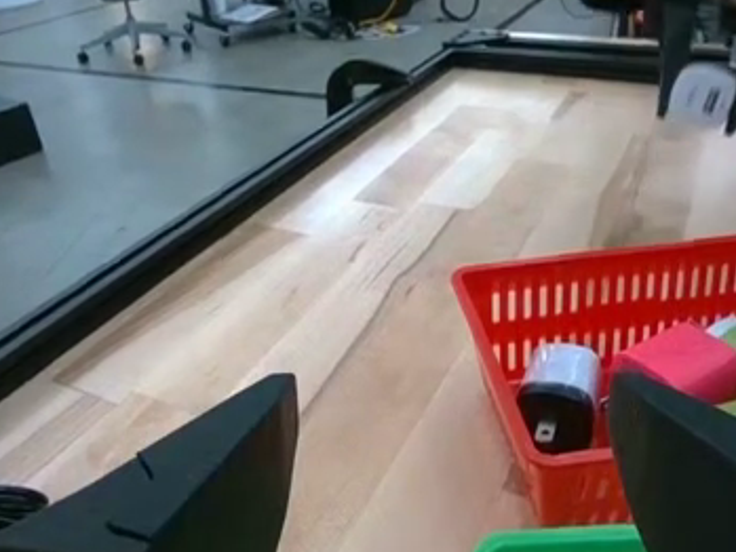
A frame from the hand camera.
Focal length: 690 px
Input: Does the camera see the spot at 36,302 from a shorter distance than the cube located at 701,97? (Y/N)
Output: N.
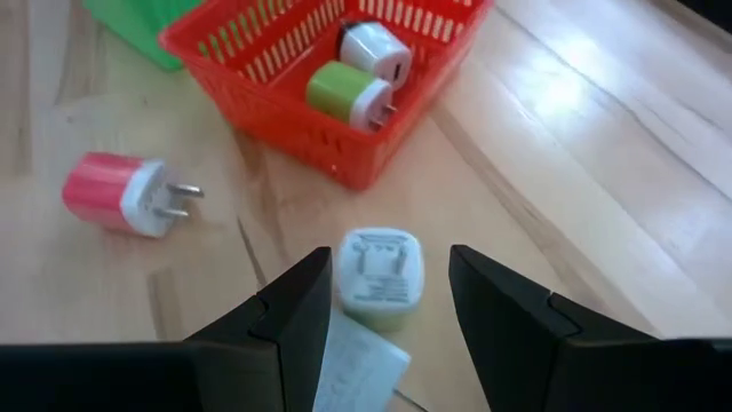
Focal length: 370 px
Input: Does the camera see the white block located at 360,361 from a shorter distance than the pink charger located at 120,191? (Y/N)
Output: Y.
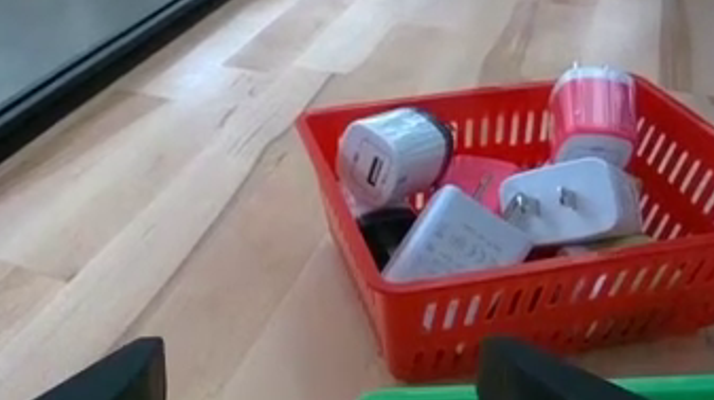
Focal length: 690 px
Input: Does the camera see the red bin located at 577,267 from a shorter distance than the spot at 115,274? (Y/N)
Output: Y.
